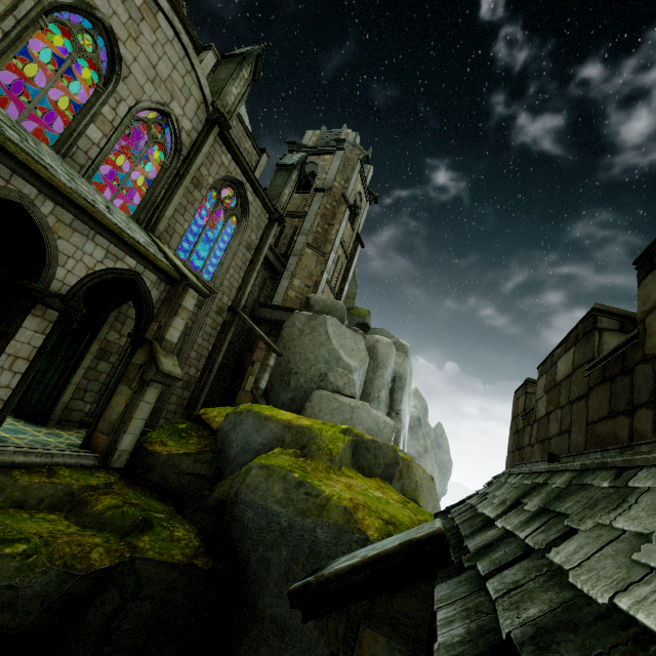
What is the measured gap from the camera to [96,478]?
7.83 m

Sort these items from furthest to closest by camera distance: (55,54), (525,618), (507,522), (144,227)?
(55,54)
(144,227)
(507,522)
(525,618)

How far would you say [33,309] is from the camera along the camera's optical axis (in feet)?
23.6

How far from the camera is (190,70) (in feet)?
42.0

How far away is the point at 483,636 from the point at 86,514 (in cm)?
823

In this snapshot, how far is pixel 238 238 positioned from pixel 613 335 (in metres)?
16.4

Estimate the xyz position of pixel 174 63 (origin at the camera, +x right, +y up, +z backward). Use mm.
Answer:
(-5687, 9833, -12172)

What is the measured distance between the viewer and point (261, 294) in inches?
802

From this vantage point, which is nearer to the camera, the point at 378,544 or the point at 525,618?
the point at 525,618

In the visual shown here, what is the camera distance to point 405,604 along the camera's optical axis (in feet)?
8.86

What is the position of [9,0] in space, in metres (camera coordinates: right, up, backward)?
(-7.42, 7.64, -7.65)

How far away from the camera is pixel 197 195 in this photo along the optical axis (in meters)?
14.2

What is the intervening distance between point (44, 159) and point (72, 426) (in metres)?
8.31

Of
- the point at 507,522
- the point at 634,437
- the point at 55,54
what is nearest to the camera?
the point at 634,437

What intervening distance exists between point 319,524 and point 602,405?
4.76 metres

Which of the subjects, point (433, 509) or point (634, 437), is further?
point (433, 509)

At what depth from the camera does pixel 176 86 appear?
12.4 meters

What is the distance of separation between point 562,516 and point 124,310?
1345 cm

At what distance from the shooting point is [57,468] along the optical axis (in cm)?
738

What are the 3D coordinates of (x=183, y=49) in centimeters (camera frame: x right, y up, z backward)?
(-545, 1053, -1241)

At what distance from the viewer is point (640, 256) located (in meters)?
3.21

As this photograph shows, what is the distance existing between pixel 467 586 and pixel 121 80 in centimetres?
1497

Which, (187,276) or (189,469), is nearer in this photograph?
(189,469)
